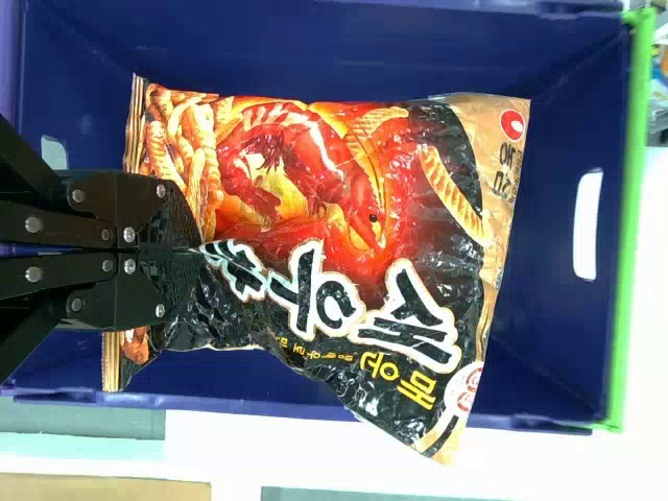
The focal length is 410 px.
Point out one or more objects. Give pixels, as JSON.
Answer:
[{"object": "purple crate", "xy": [564, 346]}, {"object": "orange-black snack bag", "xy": [344, 231]}]

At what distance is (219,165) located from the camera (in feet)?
0.574

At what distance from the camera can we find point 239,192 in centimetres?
17.3
